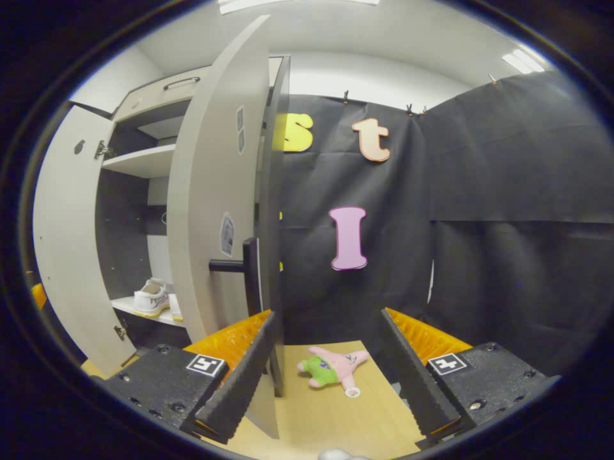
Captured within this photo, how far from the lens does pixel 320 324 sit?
3.039 ft

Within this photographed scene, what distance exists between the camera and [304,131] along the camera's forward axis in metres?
0.90

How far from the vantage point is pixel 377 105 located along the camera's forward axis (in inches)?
34.79

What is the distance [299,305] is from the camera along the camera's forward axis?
92.1 centimetres

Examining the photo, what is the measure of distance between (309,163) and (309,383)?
1031 millimetres

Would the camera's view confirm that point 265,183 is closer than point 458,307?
Yes

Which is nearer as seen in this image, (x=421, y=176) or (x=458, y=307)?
(x=458, y=307)

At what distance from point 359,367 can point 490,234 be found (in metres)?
0.81

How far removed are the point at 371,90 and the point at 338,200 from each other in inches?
31.54

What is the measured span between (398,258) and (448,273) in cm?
27.8

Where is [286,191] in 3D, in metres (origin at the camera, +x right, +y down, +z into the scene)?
(-0.094, -0.199, 0.928)

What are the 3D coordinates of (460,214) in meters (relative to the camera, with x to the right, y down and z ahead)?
(0.674, -0.085, 0.714)

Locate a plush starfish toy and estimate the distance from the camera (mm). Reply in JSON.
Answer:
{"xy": [331, 368], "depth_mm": 532}

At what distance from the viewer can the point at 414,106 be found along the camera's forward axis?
2.880ft

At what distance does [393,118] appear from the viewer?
0.89 m

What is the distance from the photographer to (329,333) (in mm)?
929

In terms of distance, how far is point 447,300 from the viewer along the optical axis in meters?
0.79
